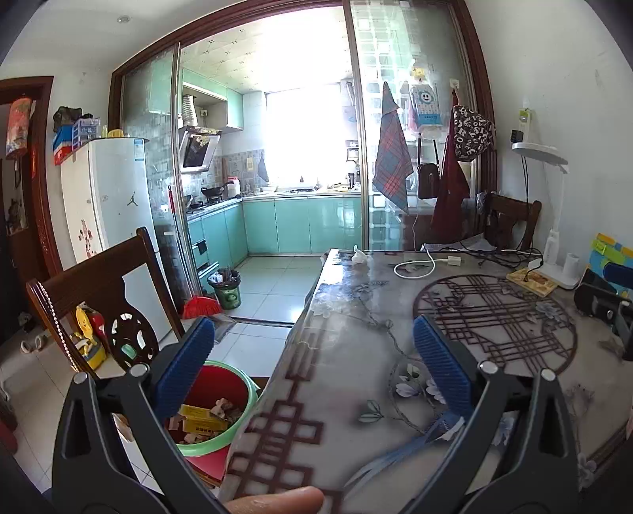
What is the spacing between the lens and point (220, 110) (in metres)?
2.633

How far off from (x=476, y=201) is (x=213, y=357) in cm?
184.1

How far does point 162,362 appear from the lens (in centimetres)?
6.9

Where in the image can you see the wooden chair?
(99, 285)

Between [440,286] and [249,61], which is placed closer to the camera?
[440,286]

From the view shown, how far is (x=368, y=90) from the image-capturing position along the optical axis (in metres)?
1.104

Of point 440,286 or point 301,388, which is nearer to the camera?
point 301,388

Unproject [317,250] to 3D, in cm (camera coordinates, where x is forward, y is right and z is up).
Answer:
(295.2, 2.5, -3.1)

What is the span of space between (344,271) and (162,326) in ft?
5.092

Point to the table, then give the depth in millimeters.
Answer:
(355, 340), 419 millimeters

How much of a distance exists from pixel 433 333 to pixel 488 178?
139.6cm

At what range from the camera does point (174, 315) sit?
63.7 centimetres

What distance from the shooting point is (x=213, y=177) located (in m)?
3.097

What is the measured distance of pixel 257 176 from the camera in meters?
3.274

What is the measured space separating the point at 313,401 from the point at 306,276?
2.164 m

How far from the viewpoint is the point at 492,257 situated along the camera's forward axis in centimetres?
71.3

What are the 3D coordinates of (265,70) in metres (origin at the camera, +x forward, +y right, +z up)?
(2.257, -0.586, 2.075)

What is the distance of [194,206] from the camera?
2312 millimetres

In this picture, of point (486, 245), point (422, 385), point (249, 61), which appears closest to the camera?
point (422, 385)
